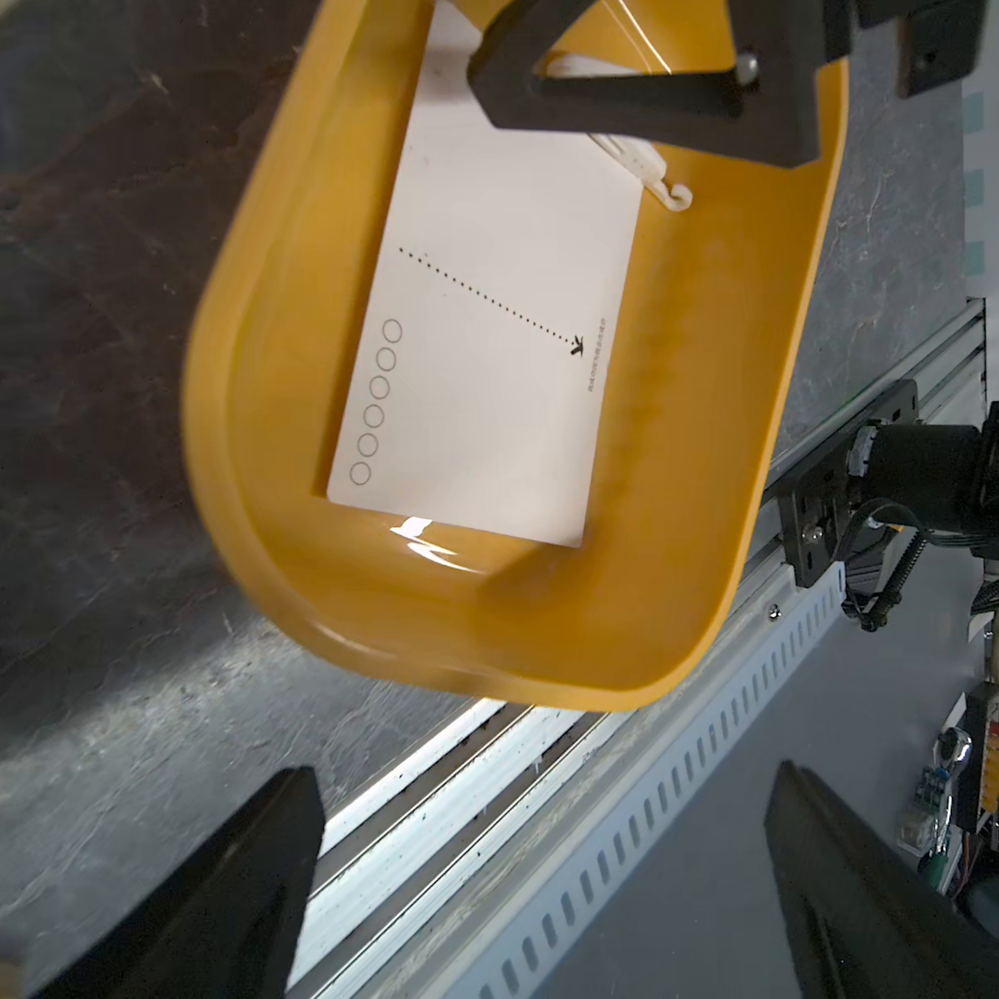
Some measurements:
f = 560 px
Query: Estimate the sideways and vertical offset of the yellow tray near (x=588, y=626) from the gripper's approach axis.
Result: 1.8 centimetres right, 4.1 centimetres down.
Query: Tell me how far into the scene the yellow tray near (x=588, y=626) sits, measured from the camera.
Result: Around 19.4 centimetres.
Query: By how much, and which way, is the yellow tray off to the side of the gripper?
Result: 1.8 centimetres right.
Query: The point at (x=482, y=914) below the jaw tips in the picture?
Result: Yes.
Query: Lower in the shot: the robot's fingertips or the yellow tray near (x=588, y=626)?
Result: The robot's fingertips.
